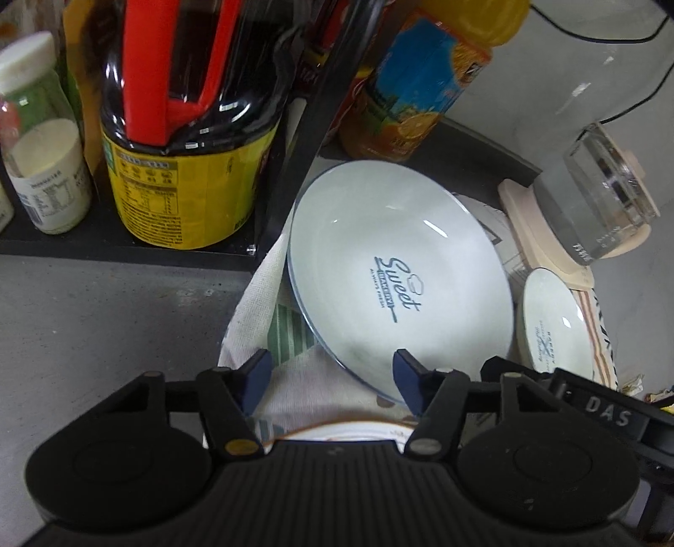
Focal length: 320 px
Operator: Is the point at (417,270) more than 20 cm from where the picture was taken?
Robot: Yes.
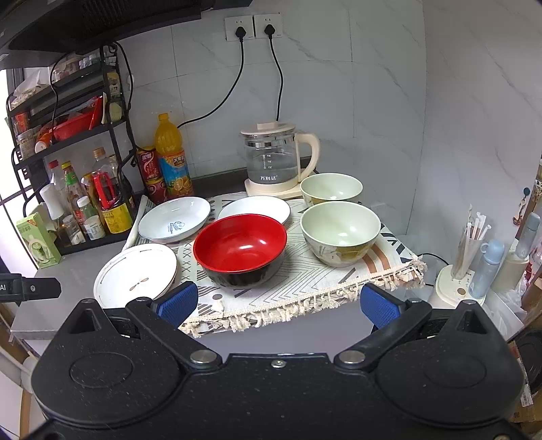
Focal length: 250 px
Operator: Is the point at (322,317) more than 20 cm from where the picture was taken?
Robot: Yes.
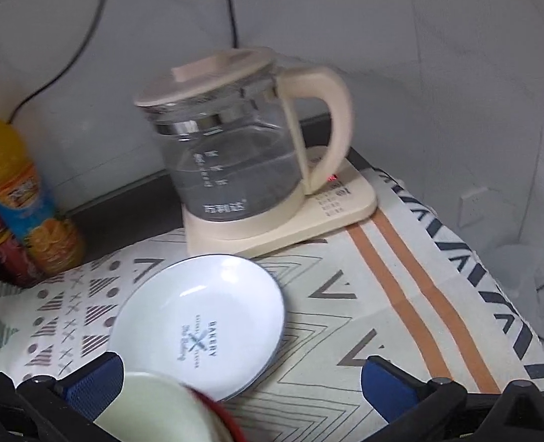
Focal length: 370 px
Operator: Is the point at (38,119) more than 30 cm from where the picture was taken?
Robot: Yes.
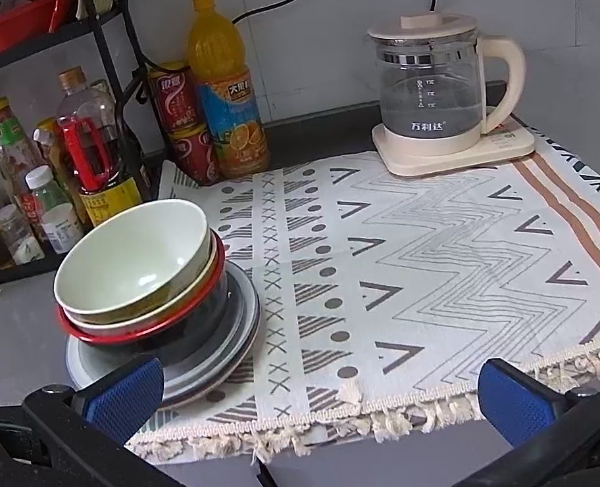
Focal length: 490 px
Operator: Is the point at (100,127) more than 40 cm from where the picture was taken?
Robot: Yes.
